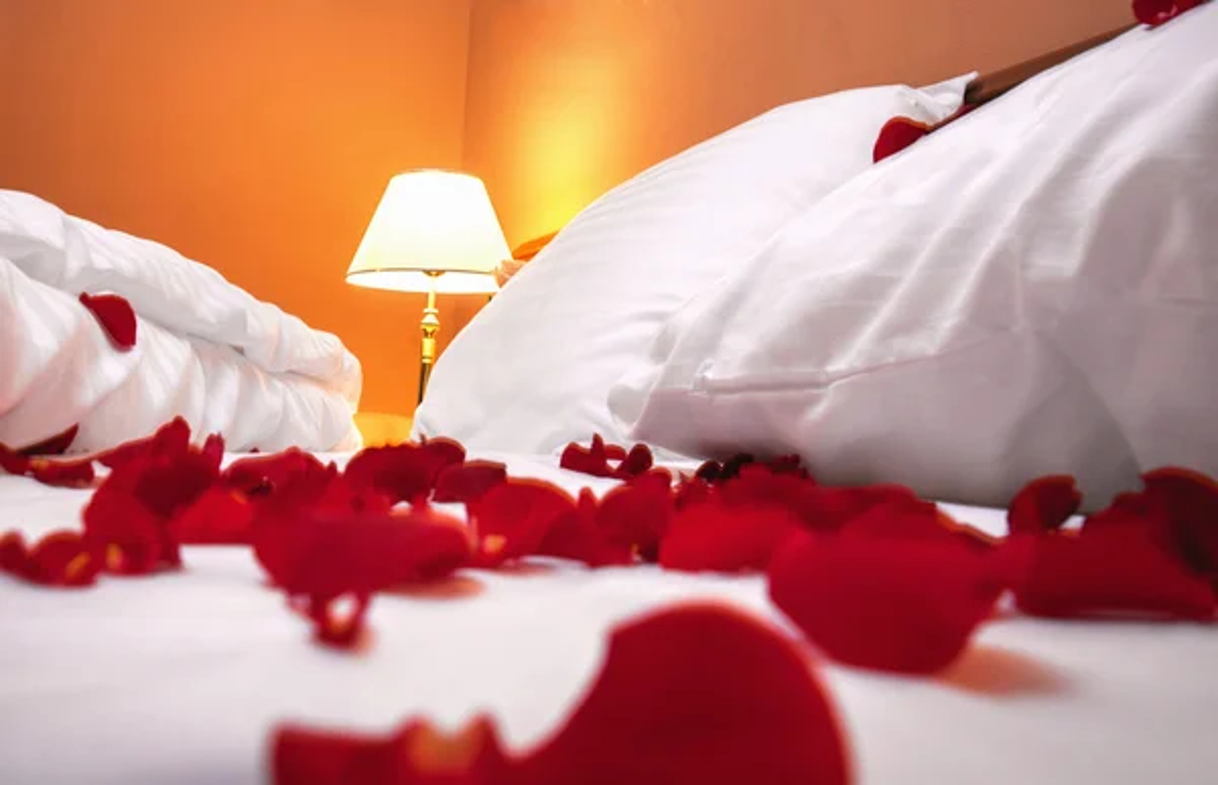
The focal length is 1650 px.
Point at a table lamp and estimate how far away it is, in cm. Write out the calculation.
Location: (431, 246)
Edge pixels: (419, 400), (447, 171)
Size in pixels = sqrt((447 - 419)^2 + (400 - 171)^2) = 231 px
Physical size: about 35.3 cm
Depth = focal length * physical size / size in pixels = 1650 * 35.3 / 231 = 252.1 cm
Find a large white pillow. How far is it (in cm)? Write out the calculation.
Location: (646, 268)
Edge pixels: (427, 435), (971, 78)
Size in pixels = sqrt((971 - 427)^2 + (435 - 78)^2) = 651 px
Physical size: about 62.5 cm
Depth = focal length * physical size / size in pixels = 1650 * 62.5 / 651 = 158.4 cm
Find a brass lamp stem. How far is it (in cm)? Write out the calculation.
Location: (429, 333)
Edge pixels: (421, 402), (435, 272)
Size in pixels = sqrt((435 - 421)^2 + (402 - 272)^2) = 131 px
Physical size: about 21.2 cm
Depth = focal length * physical size / size in pixels = 1650 * 21.2 / 131 = 267.0 cm
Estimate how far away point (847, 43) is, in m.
1.959
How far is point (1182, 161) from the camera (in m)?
1.112
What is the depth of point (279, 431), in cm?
169.7
